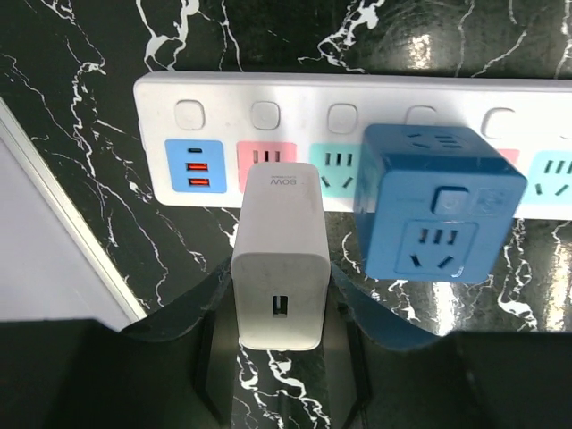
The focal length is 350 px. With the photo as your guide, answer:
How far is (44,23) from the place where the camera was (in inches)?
7.84

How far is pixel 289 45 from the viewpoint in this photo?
198 mm

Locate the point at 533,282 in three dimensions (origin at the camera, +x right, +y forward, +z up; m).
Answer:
(0.198, 0.277, -0.052)

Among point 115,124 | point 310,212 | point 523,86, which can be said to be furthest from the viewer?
point 115,124

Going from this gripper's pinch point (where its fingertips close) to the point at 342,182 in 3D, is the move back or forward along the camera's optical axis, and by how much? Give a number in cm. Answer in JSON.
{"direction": "forward", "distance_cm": 5.9}

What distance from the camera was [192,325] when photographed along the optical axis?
7.3 cm

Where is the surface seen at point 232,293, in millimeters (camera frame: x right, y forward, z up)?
(-17, 111, -24)

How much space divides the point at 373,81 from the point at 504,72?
0.084m

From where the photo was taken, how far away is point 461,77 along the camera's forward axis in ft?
0.660

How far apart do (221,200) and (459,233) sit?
0.446 ft

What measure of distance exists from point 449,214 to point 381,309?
0.077 meters

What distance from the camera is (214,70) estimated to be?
0.678ft

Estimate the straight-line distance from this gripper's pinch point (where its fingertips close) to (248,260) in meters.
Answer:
0.041

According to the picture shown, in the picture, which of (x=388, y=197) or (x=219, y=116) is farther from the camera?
(x=219, y=116)

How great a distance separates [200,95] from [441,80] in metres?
0.128

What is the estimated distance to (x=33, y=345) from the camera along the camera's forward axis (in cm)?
3.3

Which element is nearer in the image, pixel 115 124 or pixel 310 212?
pixel 310 212

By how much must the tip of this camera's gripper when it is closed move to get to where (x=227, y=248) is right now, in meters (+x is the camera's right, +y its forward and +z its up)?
(-0.045, 0.127, -0.005)

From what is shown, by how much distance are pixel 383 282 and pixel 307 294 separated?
0.186 meters

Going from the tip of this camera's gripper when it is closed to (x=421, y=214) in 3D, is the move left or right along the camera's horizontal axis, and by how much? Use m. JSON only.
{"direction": "right", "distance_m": 0.059}

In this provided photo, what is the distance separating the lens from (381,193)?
5.73 inches

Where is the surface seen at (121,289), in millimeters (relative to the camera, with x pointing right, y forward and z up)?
(-148, 307, -63)

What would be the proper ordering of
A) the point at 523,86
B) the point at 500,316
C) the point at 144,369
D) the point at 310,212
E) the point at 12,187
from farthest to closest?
1. the point at 500,316
2. the point at 12,187
3. the point at 523,86
4. the point at 310,212
5. the point at 144,369

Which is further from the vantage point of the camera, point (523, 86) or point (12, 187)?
point (12, 187)

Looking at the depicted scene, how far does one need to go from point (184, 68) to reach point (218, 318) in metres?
0.172

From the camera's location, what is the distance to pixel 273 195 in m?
0.132

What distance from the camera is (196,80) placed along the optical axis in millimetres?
182
